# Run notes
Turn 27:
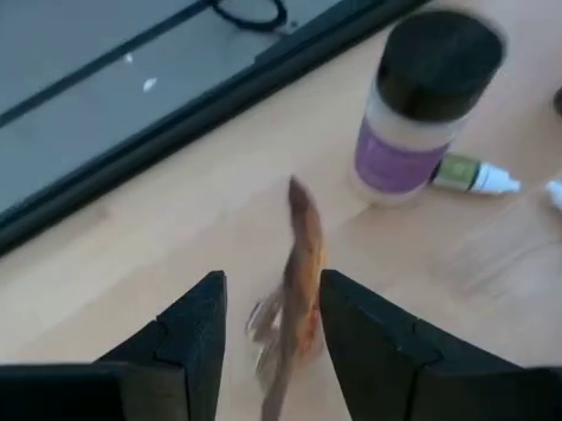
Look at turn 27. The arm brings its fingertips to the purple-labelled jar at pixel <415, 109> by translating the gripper 0.07 m right, 0.04 m up and 0.07 m forward.
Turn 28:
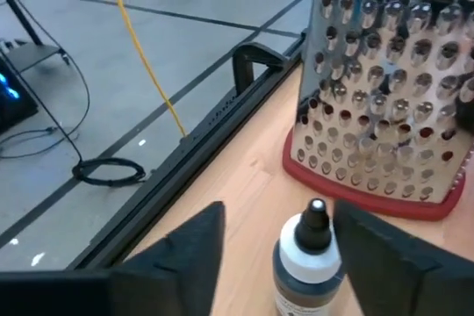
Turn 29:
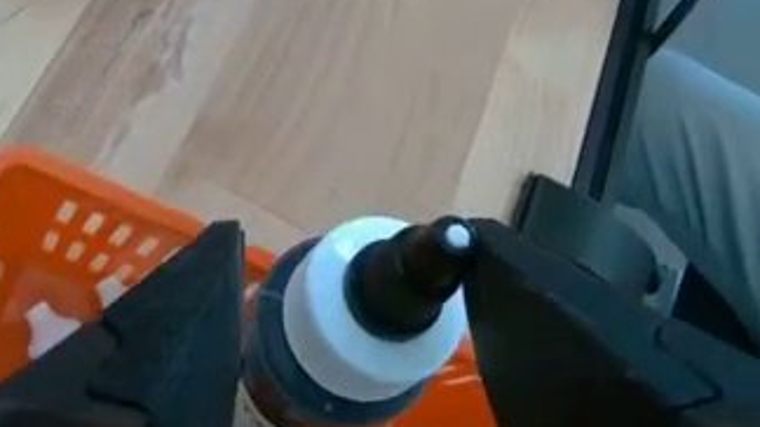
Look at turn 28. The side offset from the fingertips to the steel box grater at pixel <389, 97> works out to 0.08 m right.
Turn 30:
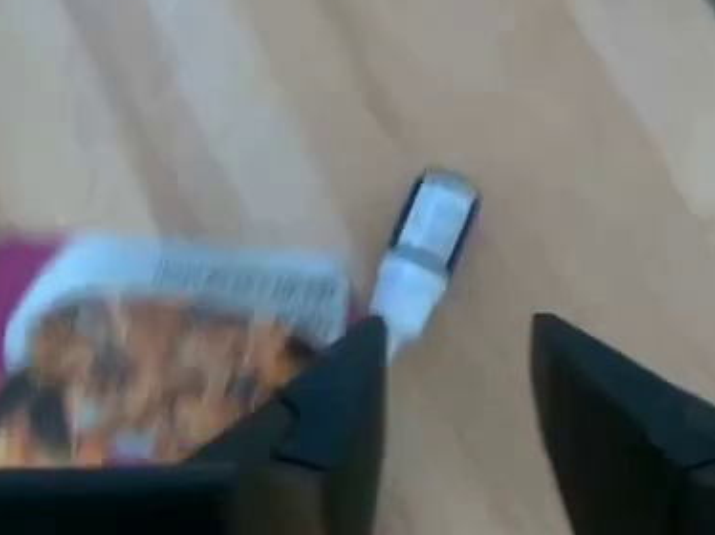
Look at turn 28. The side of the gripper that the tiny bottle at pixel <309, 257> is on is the right.
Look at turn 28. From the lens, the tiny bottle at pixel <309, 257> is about 0.12 m away.
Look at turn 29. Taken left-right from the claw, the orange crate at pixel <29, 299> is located 0.07 m left.
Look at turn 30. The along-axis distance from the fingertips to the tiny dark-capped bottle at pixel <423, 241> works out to 0.05 m.
